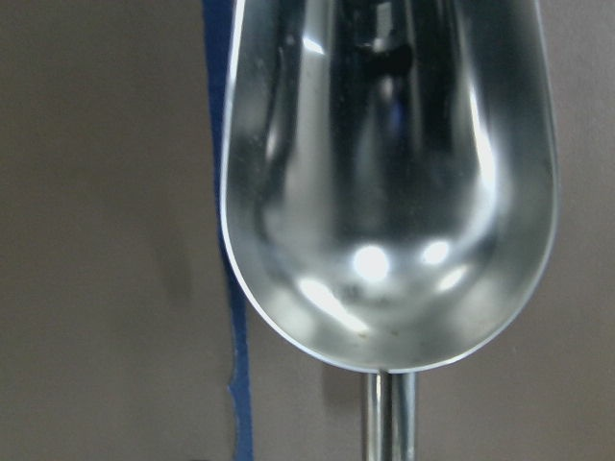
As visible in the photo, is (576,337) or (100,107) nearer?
(100,107)

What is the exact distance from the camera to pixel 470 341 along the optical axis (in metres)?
0.14

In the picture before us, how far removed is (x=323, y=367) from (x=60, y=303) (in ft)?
0.37

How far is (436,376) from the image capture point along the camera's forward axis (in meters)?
0.20

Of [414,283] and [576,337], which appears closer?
[414,283]

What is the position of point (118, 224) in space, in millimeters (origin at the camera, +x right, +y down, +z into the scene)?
(-72, -2, 168)

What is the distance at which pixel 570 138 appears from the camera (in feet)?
0.56

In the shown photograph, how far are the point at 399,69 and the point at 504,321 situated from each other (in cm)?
8.7

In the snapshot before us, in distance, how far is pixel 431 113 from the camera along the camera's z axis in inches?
5.55

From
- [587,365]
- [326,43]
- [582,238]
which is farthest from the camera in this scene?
[587,365]

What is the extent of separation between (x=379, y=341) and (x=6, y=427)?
0.17m

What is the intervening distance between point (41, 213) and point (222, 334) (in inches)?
3.29

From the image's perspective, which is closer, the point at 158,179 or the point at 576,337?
the point at 158,179

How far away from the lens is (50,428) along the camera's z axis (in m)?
0.20

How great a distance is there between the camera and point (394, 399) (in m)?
0.19

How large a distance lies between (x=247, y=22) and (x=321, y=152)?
0.04 meters

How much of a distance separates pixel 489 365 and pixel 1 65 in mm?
225

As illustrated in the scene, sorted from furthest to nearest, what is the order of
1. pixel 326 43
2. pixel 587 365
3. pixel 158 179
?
pixel 587 365 > pixel 158 179 > pixel 326 43

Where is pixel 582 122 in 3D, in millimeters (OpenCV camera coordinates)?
(104, -41, 168)

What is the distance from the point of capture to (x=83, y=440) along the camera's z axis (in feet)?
0.66

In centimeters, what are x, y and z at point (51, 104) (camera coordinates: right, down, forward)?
(-8.8, -4.3, 15.2)

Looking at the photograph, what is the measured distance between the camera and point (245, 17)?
0.13 metres

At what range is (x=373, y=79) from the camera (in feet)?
0.45
